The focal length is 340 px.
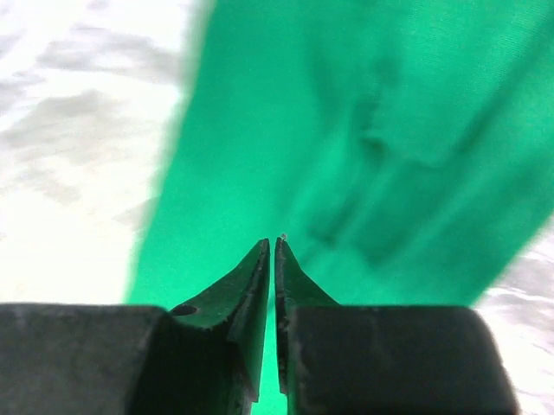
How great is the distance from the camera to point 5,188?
24.0 cm

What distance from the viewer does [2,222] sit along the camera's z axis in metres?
0.26

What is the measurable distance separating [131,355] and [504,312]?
0.728 ft

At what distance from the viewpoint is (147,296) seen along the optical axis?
0.25m

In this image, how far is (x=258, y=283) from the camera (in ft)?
0.32

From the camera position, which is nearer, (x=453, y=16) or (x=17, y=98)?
(x=453, y=16)

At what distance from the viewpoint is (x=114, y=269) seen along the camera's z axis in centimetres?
25.0

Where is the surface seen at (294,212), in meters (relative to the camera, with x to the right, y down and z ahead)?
(0.006, 0.004, 0.195)

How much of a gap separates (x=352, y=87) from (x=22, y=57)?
0.19 m

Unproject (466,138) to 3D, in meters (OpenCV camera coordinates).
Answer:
(0.085, -0.031, 0.158)

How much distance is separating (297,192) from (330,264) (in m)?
0.05

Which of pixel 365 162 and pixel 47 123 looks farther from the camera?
pixel 47 123

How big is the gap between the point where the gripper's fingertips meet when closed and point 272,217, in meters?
0.05

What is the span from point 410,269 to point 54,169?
235mm

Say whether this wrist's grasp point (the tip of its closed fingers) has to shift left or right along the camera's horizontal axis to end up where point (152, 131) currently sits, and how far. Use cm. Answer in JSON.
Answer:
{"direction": "left", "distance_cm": 7.1}

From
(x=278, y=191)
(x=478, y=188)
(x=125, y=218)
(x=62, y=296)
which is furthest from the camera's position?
(x=62, y=296)

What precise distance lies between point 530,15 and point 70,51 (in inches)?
8.77

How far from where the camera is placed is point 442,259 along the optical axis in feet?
0.61

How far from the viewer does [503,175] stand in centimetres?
16.1

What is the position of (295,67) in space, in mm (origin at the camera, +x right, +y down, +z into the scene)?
(6, -66, 162)

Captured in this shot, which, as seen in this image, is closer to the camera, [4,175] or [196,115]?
[196,115]

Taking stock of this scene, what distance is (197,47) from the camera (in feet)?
0.56

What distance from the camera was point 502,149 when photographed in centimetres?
15.6

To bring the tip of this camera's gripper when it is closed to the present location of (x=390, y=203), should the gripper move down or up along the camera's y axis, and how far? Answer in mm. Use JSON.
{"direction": "up", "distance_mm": 20}

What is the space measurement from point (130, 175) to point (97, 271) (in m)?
0.09

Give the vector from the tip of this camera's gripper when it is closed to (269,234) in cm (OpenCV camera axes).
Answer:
(-0.3, -0.1, 5.7)

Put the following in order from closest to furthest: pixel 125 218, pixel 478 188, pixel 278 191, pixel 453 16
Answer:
pixel 453 16
pixel 478 188
pixel 278 191
pixel 125 218
